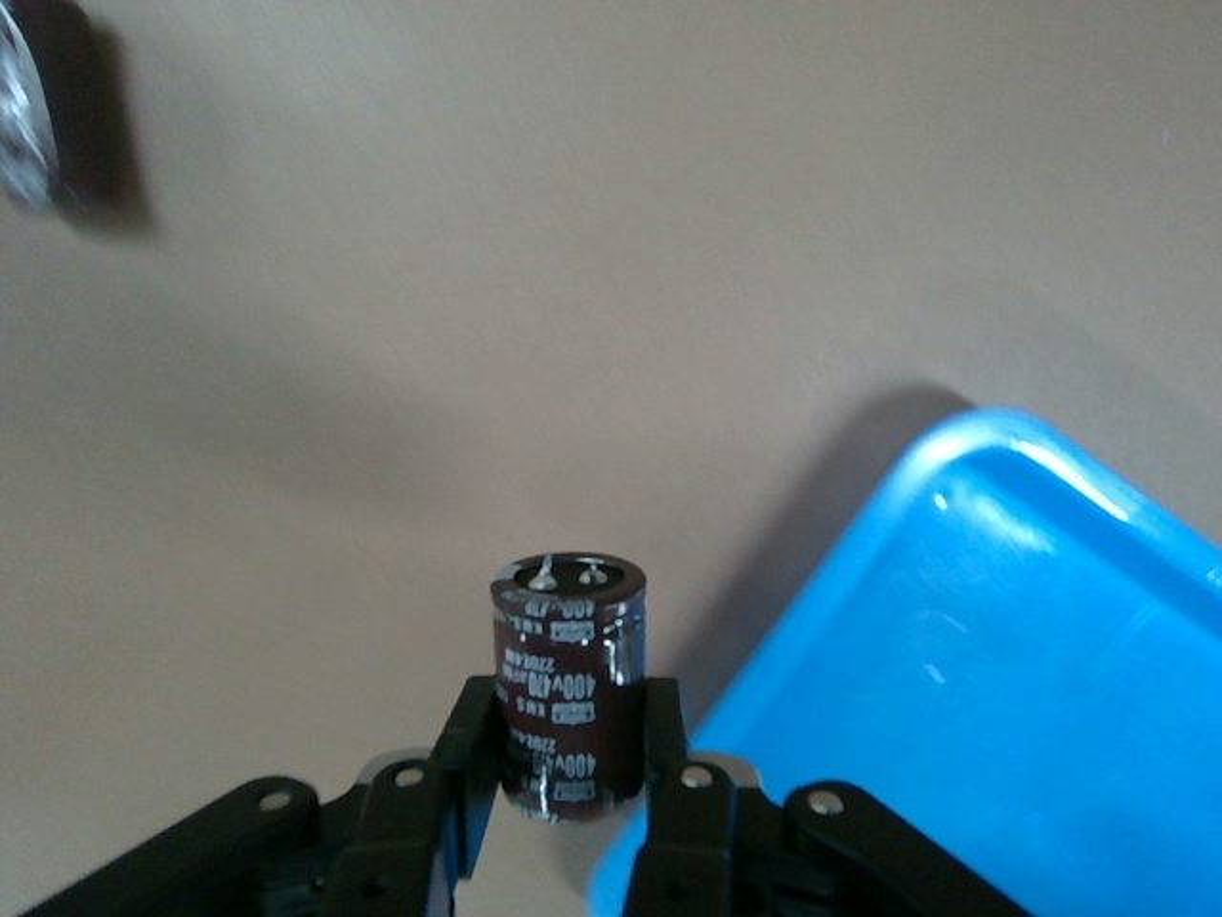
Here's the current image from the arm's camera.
| gripper opening for the electrolytic capacitor at x=566, y=681 | 0.028 m |
| the electrolytic capacitor at x=566, y=681 longest dimension | 0.051 m |
| depth of the electrolytic capacitor at x=566, y=681 | 0.135 m |
